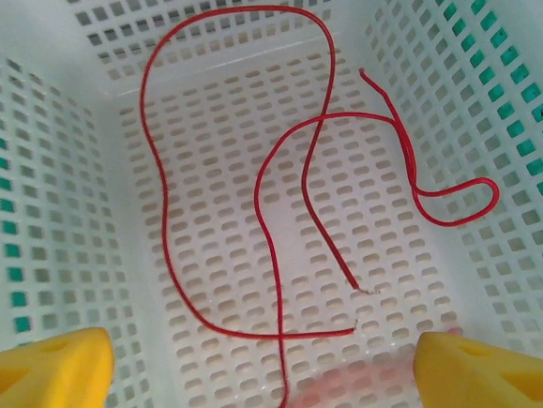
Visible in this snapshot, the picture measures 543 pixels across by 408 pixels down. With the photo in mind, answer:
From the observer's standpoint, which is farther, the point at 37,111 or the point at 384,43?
the point at 384,43

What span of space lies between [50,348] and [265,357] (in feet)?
0.517

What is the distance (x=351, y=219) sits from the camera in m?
0.239

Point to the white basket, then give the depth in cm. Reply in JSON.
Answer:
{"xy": [41, 174], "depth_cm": 18.3}

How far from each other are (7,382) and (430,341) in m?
0.091

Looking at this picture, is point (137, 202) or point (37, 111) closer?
point (37, 111)

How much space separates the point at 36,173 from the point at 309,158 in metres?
0.159

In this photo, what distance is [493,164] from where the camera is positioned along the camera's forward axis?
0.194 m

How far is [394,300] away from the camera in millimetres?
225

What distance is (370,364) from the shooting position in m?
0.215

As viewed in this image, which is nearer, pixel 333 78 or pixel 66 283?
pixel 66 283

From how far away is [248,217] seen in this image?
0.240m

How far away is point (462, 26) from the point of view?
19.6 centimetres

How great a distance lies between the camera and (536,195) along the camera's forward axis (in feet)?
0.581

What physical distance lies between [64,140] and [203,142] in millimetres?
86

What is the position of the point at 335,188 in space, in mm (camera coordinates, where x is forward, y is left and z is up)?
(245, -42, 10)

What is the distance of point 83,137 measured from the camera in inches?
8.95

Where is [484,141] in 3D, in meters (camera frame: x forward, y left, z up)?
(0.197, -0.112, 0.033)
